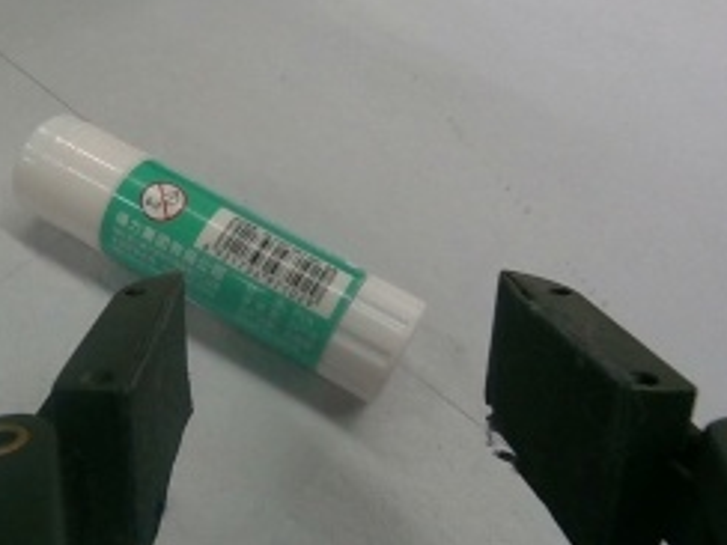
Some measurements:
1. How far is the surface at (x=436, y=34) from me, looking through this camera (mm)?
Roughly 245 mm
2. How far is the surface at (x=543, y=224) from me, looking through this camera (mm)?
Roughly 198 mm
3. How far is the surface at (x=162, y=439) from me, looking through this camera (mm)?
Roughly 81 mm
